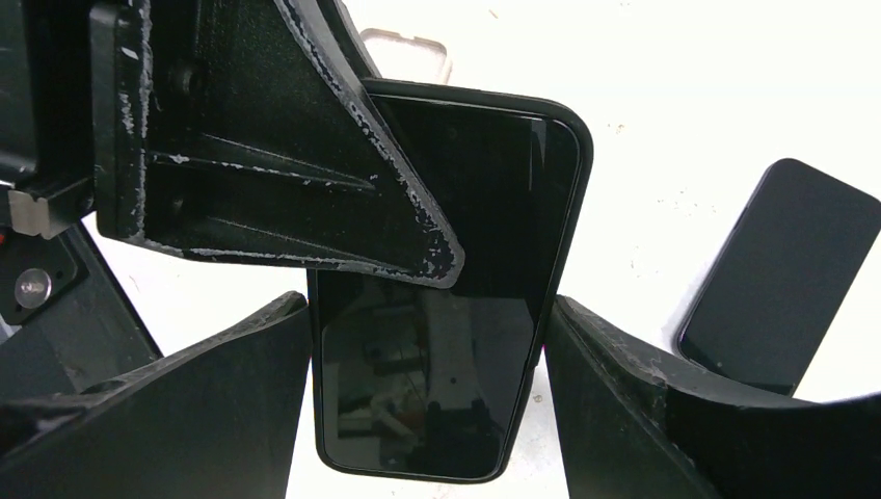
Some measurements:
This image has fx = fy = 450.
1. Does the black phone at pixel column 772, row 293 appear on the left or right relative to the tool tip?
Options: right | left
right
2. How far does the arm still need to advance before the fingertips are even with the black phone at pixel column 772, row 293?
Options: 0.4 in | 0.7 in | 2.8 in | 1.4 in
2.8 in
